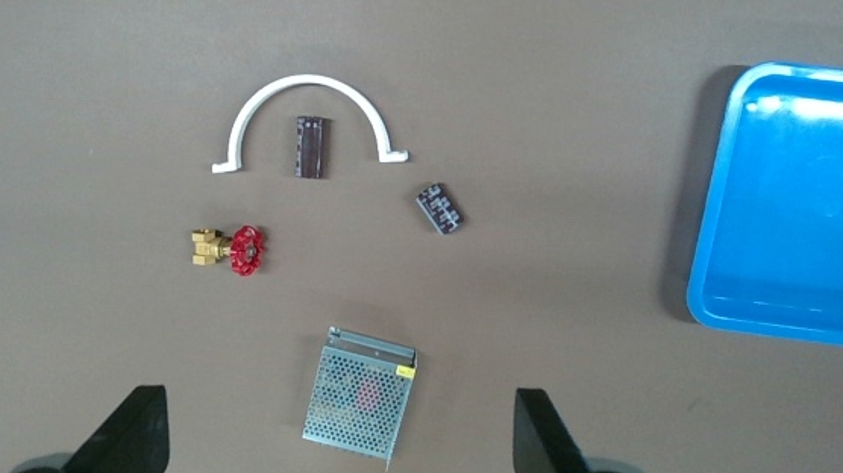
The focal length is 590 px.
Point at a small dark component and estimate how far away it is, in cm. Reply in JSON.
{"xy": [310, 128], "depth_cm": 58.7}
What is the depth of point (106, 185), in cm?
63.6
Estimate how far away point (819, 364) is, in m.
0.62
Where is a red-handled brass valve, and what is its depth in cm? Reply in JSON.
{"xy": [213, 246], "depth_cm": 61.6}
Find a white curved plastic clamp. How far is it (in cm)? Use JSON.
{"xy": [388, 155], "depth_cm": 58.5}
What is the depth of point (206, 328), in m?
0.66
